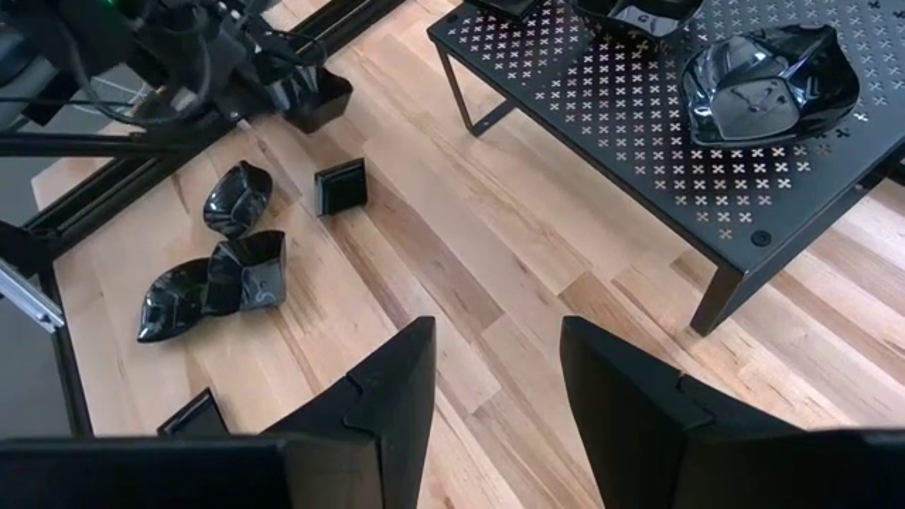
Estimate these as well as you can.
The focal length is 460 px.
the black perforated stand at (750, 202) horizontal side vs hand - Right.
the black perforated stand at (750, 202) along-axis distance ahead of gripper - 0.164 m.
